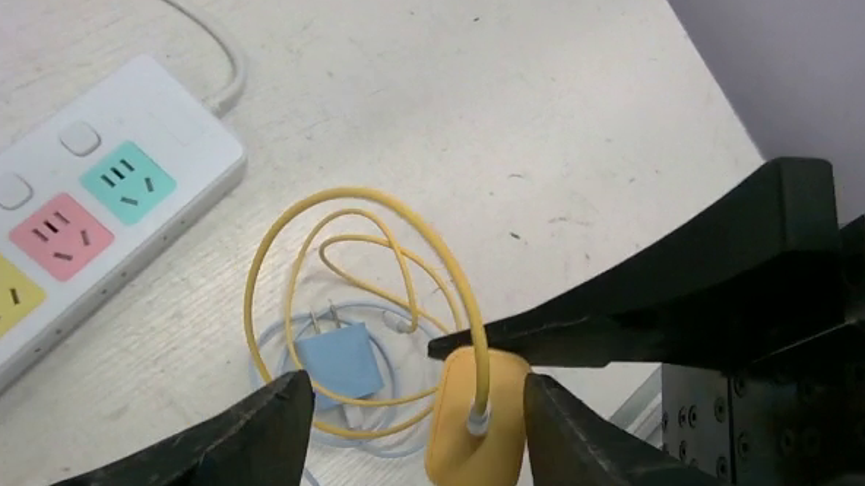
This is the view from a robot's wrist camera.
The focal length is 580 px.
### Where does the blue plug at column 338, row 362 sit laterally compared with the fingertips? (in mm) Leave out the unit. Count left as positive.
52

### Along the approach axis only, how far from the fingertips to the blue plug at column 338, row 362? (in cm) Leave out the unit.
10.9

